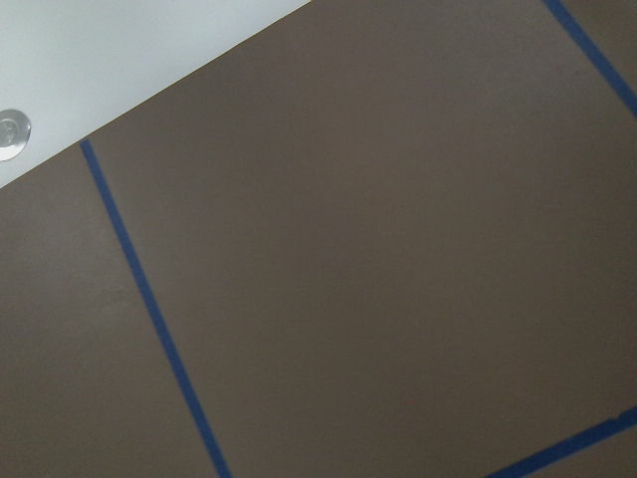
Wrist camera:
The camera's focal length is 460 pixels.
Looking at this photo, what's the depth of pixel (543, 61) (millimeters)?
Estimated at 350 mm.
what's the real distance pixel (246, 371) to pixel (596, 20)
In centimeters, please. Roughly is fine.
Roughly 38 cm in a straight line.
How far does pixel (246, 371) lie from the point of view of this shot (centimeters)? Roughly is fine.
Maybe 36 cm.
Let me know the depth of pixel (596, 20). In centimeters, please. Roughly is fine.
Maybe 35 cm.
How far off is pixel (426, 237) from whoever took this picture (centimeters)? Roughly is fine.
Pixel (426, 237) sits about 35 cm away.
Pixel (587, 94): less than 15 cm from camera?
No.
